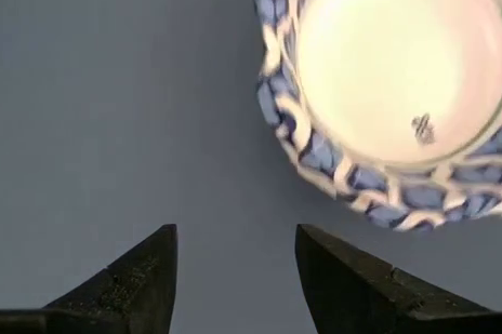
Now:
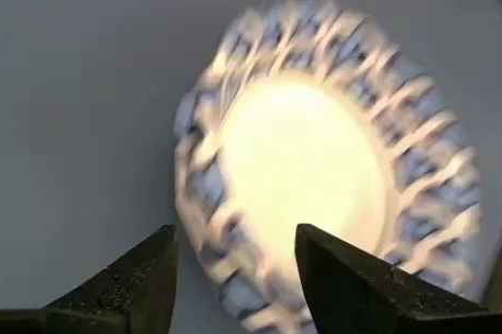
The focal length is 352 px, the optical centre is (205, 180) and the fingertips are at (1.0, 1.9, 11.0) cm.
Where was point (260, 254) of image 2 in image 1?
[385, 186]
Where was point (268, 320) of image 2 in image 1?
[417, 220]
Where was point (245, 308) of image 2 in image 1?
[392, 221]
